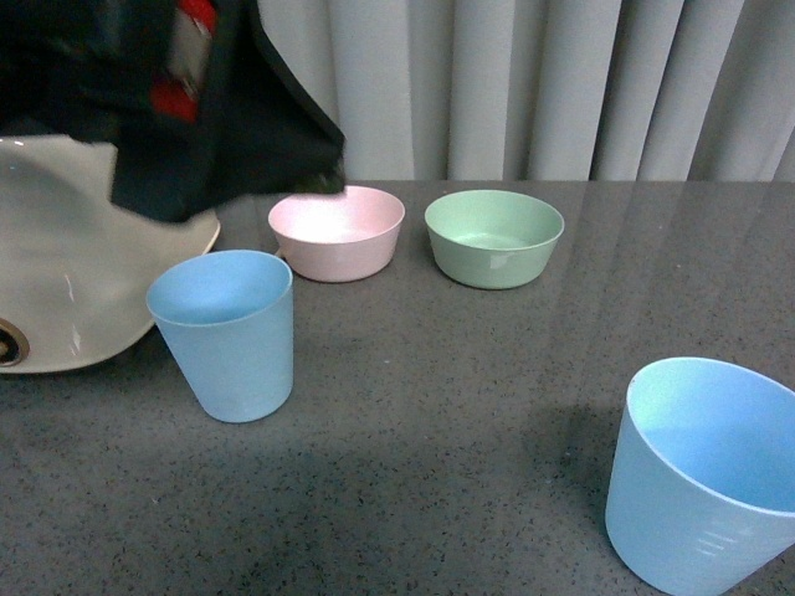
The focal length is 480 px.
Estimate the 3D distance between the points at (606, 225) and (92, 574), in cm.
51.6
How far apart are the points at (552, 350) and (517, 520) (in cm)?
14.0
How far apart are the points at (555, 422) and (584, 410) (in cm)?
2.3
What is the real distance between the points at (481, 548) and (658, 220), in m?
0.448
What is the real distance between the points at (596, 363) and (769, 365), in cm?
11.9
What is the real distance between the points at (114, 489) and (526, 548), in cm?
21.2
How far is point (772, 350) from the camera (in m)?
0.352
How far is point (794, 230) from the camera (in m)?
0.509
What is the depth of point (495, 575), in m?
0.219
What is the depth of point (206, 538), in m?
0.234
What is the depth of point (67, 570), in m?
0.220
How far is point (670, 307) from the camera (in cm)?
39.9
